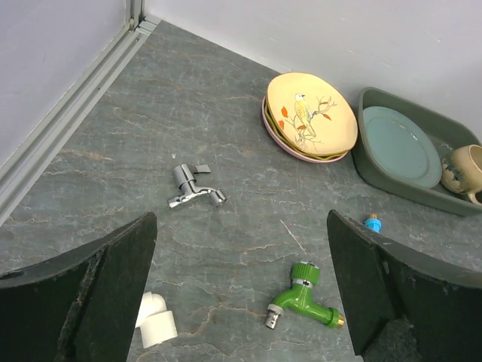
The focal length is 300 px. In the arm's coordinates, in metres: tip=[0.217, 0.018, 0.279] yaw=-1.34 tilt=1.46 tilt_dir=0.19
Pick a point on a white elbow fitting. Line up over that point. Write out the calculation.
White elbow fitting: pixel (154, 320)
Going straight down, the gripper lands at: (173, 309)
Offset right in the picture ~ -0.022 m
Offset up in the picture ~ -0.019 m
Picture right, in the arm's axes = (cos(yaw), sin(yaw)) = (cos(-1.34), sin(-1.34)) = (0.229, -0.973)
Picture up, in the arm's axes = (-sin(yaw), cos(yaw)) = (0.973, 0.229)
Move = offset right * picture right + offset up * picture up = -0.022 * (0.229, -0.973) + (-0.019) * (0.973, 0.229) = (-0.024, 0.017) m
Goal = tip + move = (0.217, 0.018) + (-0.024, 0.017) = (0.193, 0.035) m
Length of the move = sqrt((-0.024)**2 + 0.017**2) = 0.029 m
Already lined up (within 0.02 m)? 0.029 >= 0.02, so no
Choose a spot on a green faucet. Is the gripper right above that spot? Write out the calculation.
Green faucet: pixel (305, 274)
Going straight down, the gripper lands at: (173, 309)
Offset right in the picture ~ 0.172 m
Offset up in the picture ~ 0.048 m
Picture right, in the arm's axes = (cos(yaw), sin(yaw)) = (cos(-1.34), sin(-1.34)) = (0.229, -0.973)
Picture up, in the arm's axes = (-sin(yaw), cos(yaw)) = (0.973, 0.229)
Move = offset right * picture right + offset up * picture up = 0.172 * (0.229, -0.973) + 0.048 * (0.973, 0.229) = (0.086, -0.156) m
Goal = tip + move = (0.217, 0.018) + (0.086, -0.156) = (0.303, -0.138) m
Length of the move = sqrt(0.086**2 + (-0.156)**2) = 0.178 m
Lined up (within 0.02 m)? 0.178 >= 0.02, so no
